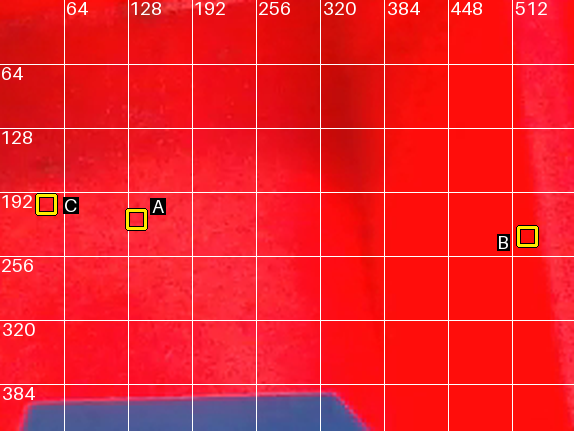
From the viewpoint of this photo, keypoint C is 7.3 in away.
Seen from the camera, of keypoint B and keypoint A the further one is keypoint A.
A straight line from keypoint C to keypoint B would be 4.2 in long.
